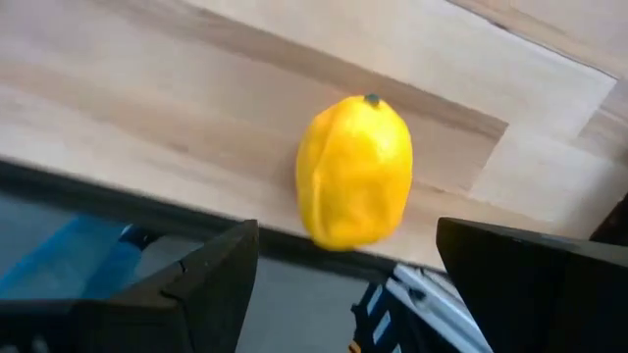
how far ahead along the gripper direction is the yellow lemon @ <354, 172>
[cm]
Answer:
0.9
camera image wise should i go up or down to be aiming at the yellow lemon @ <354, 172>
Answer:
up
